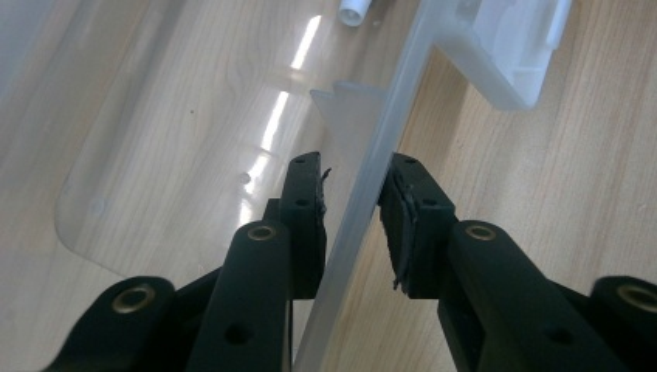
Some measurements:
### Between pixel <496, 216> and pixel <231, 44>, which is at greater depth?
pixel <231, 44>

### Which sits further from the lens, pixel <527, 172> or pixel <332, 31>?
pixel <332, 31>

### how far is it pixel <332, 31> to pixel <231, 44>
5.9 cm

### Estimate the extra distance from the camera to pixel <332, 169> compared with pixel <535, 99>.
7.6 cm

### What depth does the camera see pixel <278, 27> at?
19.1 cm

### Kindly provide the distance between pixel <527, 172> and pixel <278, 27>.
15.2 cm

